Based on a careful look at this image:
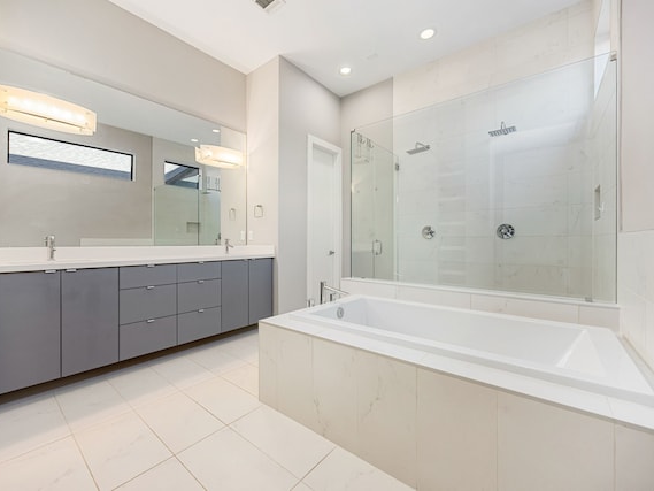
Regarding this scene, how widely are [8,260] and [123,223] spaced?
668mm

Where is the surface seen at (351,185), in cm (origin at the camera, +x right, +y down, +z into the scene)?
(28, -72, 330)

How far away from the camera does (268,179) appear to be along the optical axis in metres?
2.91

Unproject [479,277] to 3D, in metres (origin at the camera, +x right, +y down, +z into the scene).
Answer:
(1.40, 0.30, 2.53)

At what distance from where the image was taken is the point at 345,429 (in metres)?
1.22

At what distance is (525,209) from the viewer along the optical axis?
2.34 metres

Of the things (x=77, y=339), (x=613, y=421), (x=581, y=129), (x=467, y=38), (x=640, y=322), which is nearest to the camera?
(x=613, y=421)

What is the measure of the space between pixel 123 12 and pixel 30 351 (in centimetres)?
254

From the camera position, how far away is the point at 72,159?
76.0 inches

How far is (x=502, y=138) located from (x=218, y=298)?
2890 millimetres

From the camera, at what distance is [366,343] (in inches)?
48.1

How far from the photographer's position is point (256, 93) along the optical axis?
300 centimetres

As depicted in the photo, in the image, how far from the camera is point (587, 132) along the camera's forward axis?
2.08 meters

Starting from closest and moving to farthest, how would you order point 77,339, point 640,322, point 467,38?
point 640,322 < point 77,339 < point 467,38

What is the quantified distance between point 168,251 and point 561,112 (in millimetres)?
3537

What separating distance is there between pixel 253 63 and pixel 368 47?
1217mm

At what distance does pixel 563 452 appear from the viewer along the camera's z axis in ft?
2.55

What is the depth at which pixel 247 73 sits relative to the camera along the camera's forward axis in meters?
3.06

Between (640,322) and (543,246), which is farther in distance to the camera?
(543,246)

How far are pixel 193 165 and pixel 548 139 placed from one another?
3.16 meters

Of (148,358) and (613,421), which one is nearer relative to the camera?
(613,421)

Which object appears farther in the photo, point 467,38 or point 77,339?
point 467,38

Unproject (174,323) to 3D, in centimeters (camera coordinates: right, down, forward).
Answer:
(-120, 61, 210)
